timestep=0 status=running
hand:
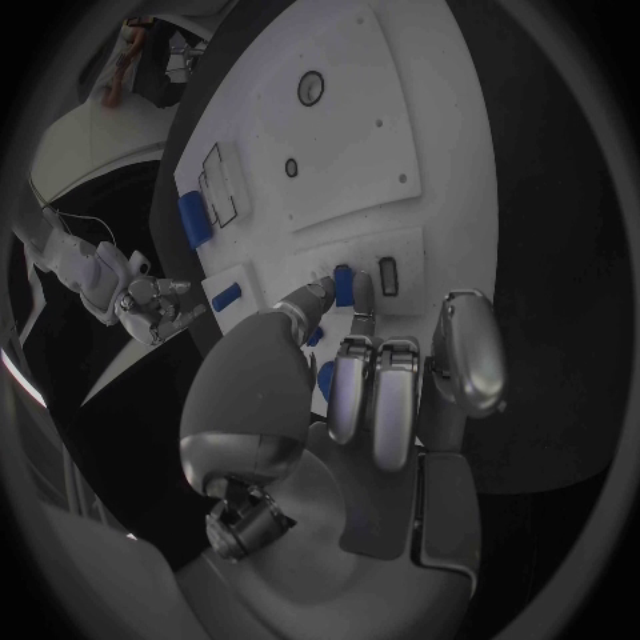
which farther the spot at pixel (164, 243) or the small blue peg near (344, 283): the spot at pixel (164, 243)
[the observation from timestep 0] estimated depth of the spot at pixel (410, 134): 76 mm
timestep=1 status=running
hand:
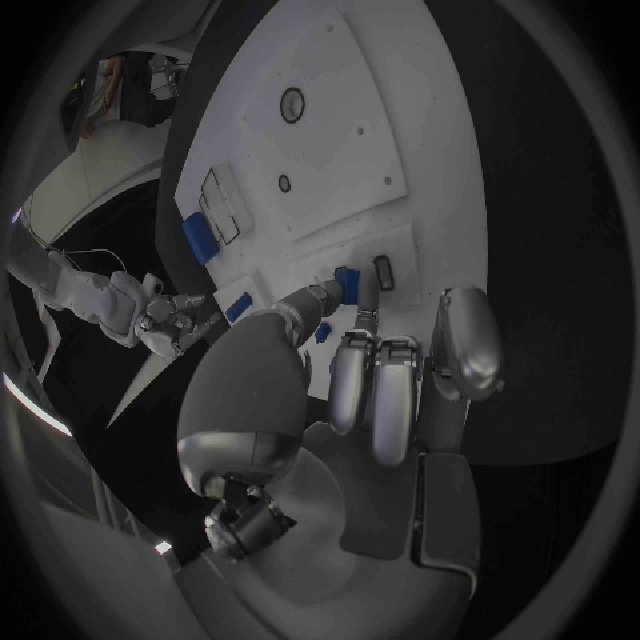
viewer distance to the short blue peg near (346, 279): 137 mm
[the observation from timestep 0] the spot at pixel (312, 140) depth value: 105 mm
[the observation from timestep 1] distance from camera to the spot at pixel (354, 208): 118 mm
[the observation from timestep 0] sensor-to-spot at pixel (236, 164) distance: 147 mm
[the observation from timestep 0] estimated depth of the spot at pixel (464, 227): 89 mm
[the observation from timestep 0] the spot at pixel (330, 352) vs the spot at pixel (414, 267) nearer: the spot at pixel (414, 267)
